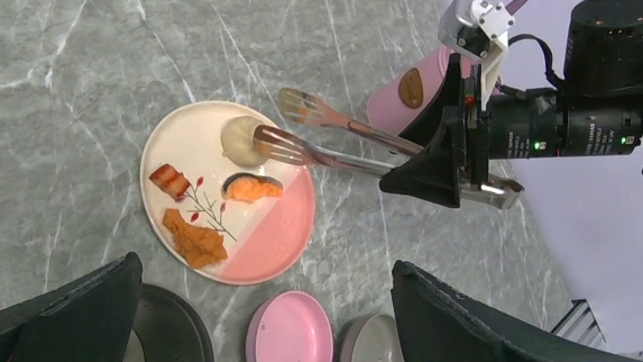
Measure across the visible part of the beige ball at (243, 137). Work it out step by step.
Real size ≈ 5.5 cm
Edge pixels: (241, 116), (246, 166)
Size in pixels = sqrt((246 - 241)^2 + (166 - 116)^2) = 50 px
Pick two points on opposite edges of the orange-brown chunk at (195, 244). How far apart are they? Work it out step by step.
Real size ≈ 6.1 cm
Edge pixels: (168, 230), (223, 259)
Size in pixels = sqrt((223 - 168)^2 + (259 - 230)^2) = 62 px
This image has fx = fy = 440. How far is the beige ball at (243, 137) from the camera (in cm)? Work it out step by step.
Depth = focal length * real size / size in pixels = 440 * 5.5 / 50 = 48.4 cm
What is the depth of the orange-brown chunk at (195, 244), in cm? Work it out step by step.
Depth = focal length * real size / size in pixels = 440 * 6.1 / 62 = 43.3 cm
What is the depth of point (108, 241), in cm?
40.4
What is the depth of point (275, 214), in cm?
50.6
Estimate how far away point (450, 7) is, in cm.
33.8
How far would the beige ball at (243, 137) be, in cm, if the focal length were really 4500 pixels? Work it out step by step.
Depth = focal length * real size / size in pixels = 4500 * 5.5 / 50 = 495.0 cm
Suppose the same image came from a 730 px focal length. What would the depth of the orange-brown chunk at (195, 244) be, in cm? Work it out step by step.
Depth = focal length * real size / size in pixels = 730 * 6.1 / 62 = 71.8 cm
